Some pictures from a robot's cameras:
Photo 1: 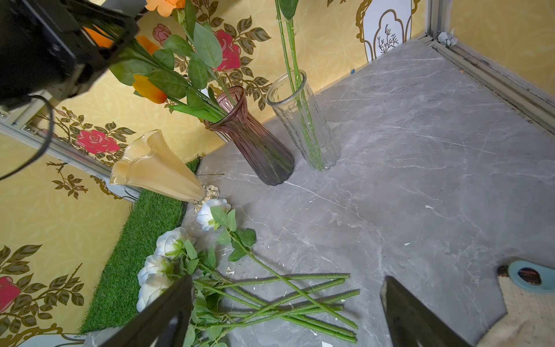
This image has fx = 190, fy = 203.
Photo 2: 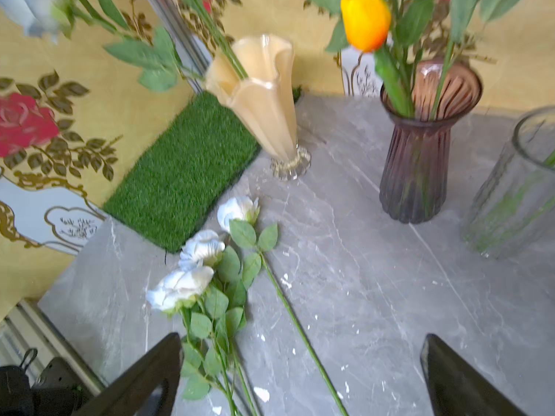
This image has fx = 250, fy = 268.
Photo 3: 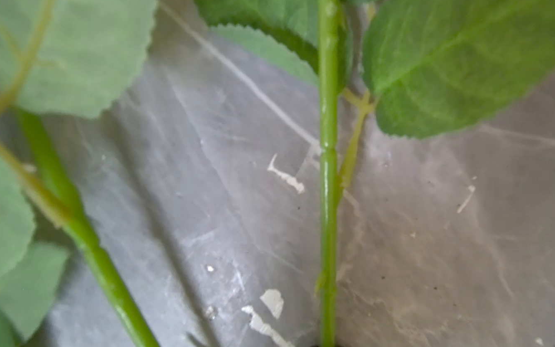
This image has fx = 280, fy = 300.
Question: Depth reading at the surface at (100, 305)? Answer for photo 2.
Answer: 52.9 cm or so.

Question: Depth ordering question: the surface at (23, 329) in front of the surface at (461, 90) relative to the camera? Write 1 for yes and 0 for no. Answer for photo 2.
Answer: 0

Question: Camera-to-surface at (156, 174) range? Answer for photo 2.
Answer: Roughly 67.0 cm from the viewpoint.

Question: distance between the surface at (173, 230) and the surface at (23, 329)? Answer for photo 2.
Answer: ~35.2 cm

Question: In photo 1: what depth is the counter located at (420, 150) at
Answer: The depth is 36.4 cm.

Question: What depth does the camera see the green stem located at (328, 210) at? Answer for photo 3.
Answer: The camera is 7.8 cm from the green stem located at (328, 210).

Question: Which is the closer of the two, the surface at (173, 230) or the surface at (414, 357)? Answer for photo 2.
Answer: The surface at (414, 357) sits closer.

